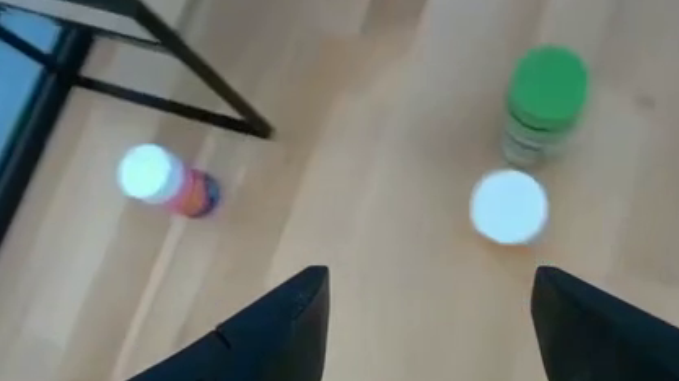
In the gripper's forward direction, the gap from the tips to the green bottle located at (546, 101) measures 21 centimetres.
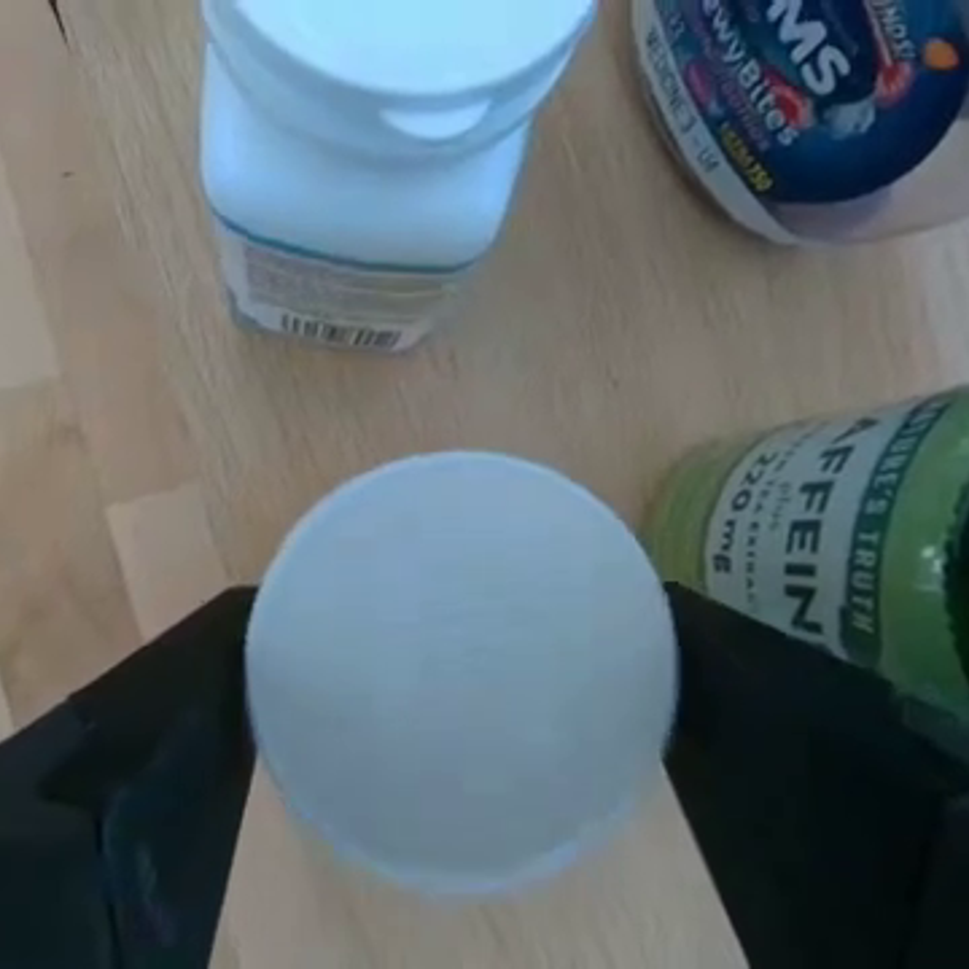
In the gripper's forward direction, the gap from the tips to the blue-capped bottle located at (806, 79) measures 4 centimetres.
